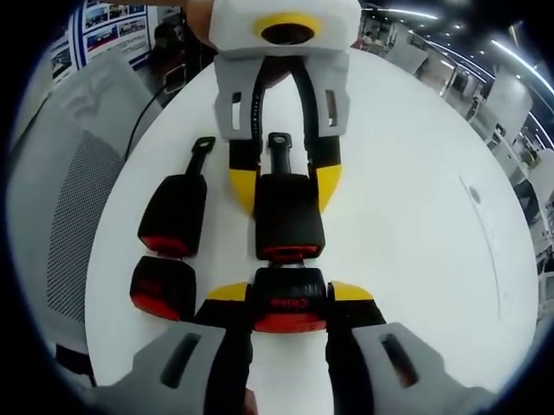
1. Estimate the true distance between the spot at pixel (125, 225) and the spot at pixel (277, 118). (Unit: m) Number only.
0.252
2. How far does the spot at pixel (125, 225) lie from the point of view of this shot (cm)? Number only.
14.6
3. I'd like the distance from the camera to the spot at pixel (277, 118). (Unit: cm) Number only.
25.6
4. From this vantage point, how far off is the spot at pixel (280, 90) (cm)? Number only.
30.6
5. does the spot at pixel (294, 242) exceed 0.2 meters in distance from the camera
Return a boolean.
false
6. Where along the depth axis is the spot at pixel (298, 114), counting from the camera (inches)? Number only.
10.3
